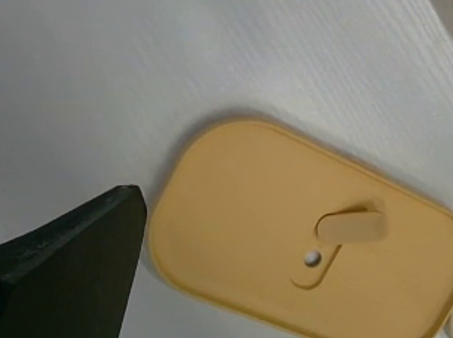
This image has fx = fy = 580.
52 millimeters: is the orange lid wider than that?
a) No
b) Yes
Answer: b
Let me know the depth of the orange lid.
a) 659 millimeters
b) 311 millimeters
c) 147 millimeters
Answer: b
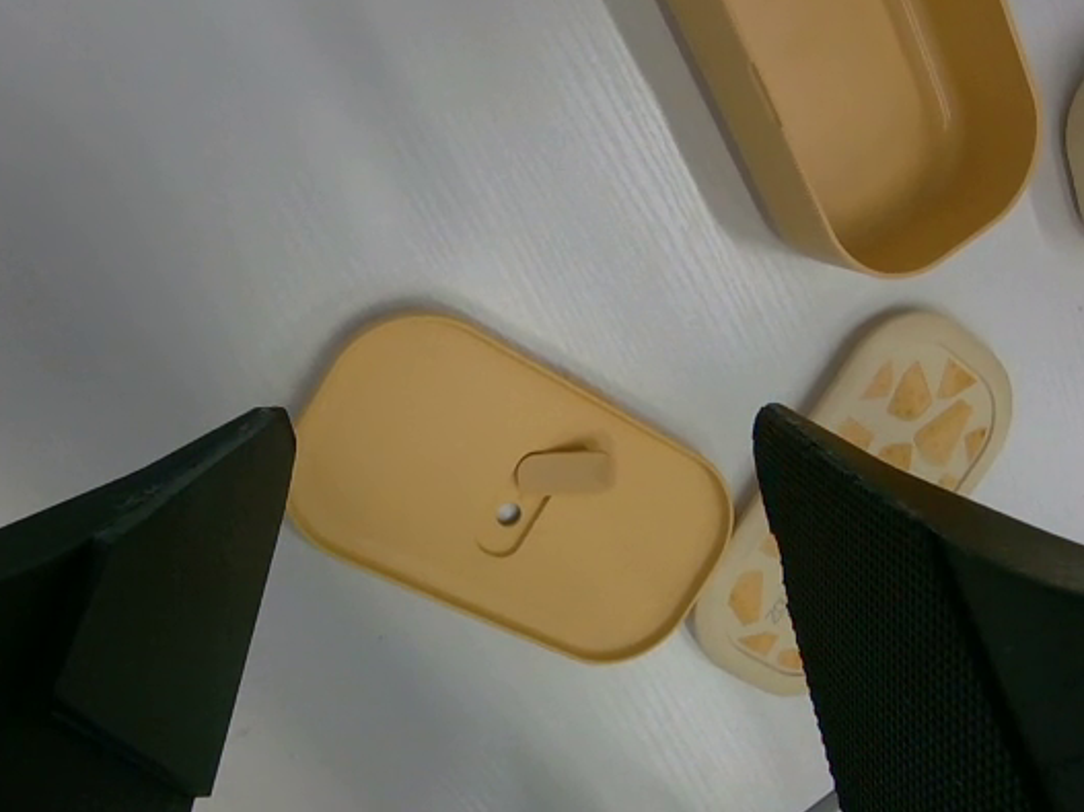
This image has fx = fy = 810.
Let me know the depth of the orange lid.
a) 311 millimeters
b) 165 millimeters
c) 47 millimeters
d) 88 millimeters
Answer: a
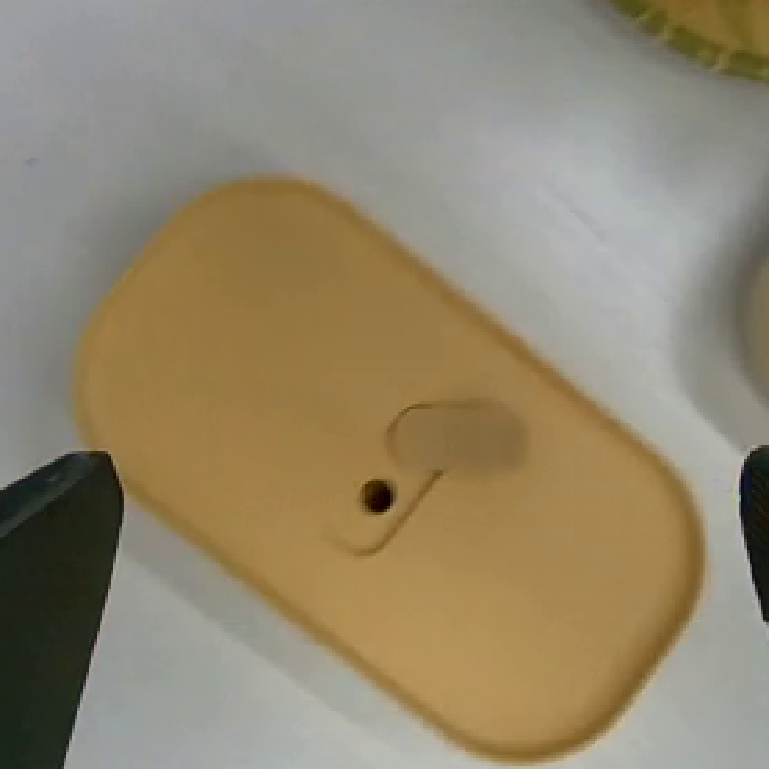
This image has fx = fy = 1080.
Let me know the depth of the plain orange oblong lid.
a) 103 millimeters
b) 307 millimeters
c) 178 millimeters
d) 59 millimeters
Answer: b
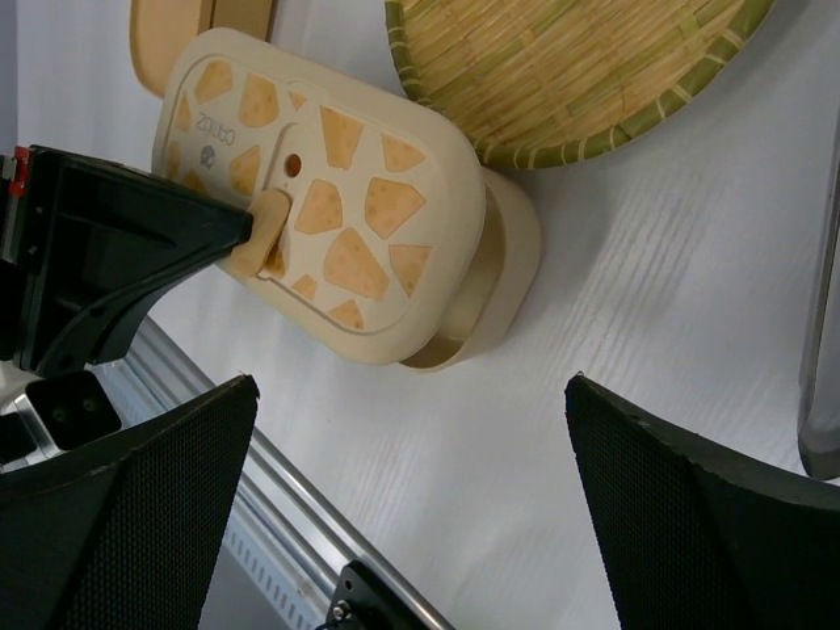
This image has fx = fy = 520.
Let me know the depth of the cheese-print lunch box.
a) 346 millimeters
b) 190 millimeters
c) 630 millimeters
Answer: b
